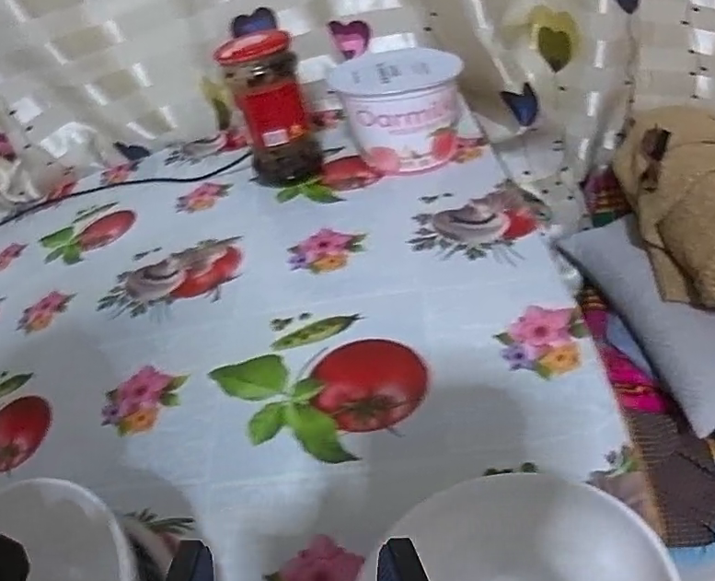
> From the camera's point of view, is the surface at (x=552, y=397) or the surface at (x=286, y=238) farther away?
the surface at (x=286, y=238)
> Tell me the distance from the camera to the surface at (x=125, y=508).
roughly 268 millimetres
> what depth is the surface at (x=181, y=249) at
roughly 459 millimetres
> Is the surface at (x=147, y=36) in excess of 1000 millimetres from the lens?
nope
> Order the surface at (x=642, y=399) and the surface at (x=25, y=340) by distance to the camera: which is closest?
the surface at (x=25, y=340)
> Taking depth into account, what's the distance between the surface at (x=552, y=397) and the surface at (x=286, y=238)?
roughly 239 millimetres
